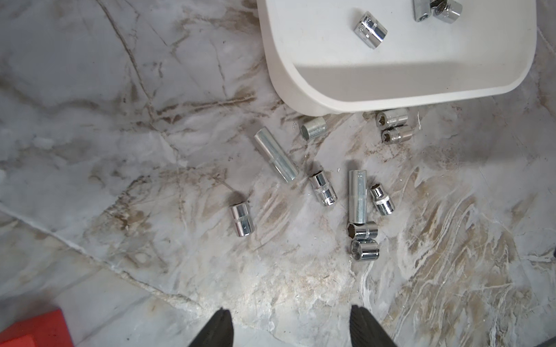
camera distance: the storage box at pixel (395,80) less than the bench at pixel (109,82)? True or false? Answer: false
